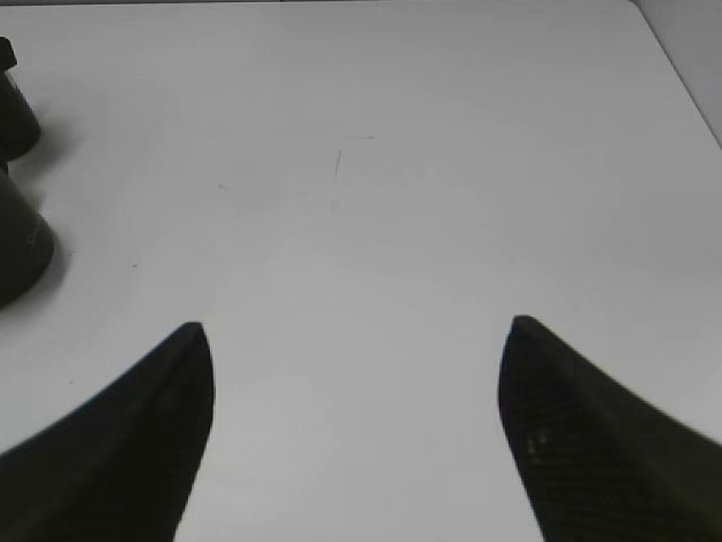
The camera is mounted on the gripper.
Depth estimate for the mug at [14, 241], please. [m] 0.361
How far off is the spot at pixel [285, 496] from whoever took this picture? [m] 0.313
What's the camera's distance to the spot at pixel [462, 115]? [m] 0.496
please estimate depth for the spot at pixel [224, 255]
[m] 0.410
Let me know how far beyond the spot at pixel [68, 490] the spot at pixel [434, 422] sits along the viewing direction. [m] 0.269
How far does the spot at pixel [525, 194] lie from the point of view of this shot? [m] 0.438
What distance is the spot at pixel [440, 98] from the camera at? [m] 0.510
